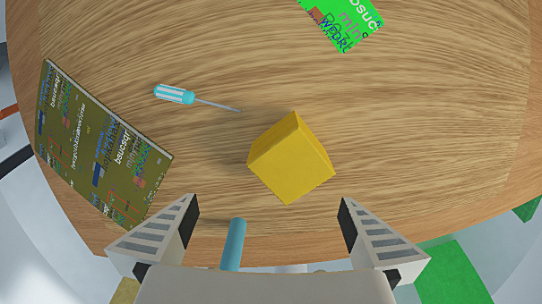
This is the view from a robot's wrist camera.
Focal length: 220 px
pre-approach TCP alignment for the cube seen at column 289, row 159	Right: 1.5 cm, then up: 0.5 cm.
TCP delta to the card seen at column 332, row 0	Right: 5.2 cm, then up: 13.2 cm, then forward: 9.6 cm.
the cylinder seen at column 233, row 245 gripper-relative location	Left: 3.7 cm, then down: 9.6 cm, then forward: 5.4 cm.
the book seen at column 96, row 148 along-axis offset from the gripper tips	9.4 cm.
